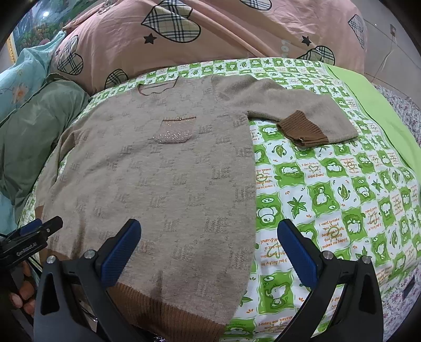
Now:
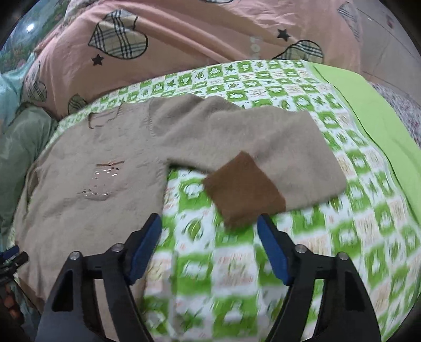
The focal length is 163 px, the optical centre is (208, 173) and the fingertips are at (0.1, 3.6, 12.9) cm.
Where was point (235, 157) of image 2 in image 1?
[294, 113]
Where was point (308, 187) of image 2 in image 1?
[337, 132]
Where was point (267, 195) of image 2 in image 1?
[317, 133]
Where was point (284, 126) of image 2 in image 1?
[317, 101]
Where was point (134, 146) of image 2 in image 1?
[203, 107]
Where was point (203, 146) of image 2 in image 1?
[267, 108]
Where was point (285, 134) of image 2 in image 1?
[319, 105]
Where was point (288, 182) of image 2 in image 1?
[326, 129]
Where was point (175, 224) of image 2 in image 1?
[265, 147]
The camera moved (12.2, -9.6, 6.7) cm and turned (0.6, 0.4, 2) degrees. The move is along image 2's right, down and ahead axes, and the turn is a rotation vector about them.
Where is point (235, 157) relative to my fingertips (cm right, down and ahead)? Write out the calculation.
Same point in image 1: (294, 113)
Lens distortion: too large to triangulate
Depth by eye ~ 19.4 cm
Right of the camera = (x - centre x) * depth / focal length = (235 - 208) * 19.4 / 163 = 3.2 cm
Down from the camera = (y - centre y) * depth / focal length = (157 - 173) * 19.4 / 163 = -1.9 cm
Offset = (right, down, depth) - fingertips = (3.2, -1.9, 19.4) - (0.1, 3.6, 12.9) = (3.1, -5.5, 6.5) cm
Would the fingertips close on that exact spot? no
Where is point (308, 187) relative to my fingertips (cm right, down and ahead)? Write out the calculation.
Same point in image 1: (337, 132)
Lens distortion: too large to triangulate
Depth by eye ~ 15.6 cm
Right of the camera ~ 11.1 cm
Down from the camera ~ 1.5 cm
Offset = (right, down, depth) - fingertips = (11.1, 1.5, 15.6) - (0.1, 3.6, 12.9) = (11.0, -2.1, 2.7) cm
Would the fingertips close on that exact spot? no
